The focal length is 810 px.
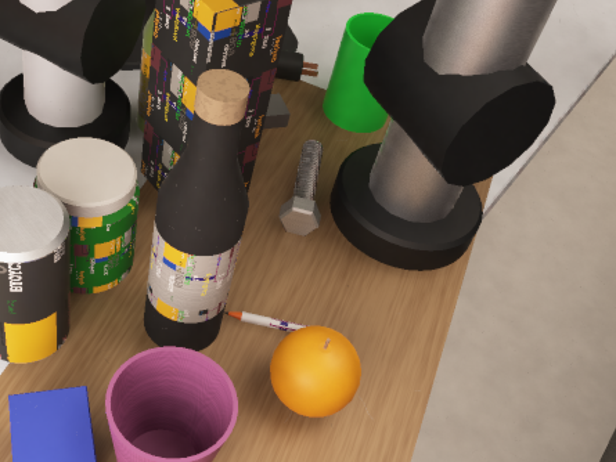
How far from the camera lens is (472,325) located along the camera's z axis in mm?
1659

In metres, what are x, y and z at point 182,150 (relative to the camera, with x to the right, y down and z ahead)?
(-0.102, -0.065, 0.652)

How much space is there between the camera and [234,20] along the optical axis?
56.7 cm

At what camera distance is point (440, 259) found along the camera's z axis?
70.9 centimetres

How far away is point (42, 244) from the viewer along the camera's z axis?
0.495 m

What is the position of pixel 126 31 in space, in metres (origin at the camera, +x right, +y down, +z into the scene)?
(-0.148, -0.162, 0.657)

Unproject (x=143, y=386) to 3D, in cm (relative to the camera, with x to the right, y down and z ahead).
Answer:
(-10.7, 10.1, 52.0)

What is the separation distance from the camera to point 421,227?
70.5cm

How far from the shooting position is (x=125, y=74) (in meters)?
0.815

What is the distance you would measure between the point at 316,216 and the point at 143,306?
0.558 ft

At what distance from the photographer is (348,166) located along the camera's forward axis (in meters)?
0.738

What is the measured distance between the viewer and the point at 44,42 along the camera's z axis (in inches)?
24.21

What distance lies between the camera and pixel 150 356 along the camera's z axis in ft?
1.656
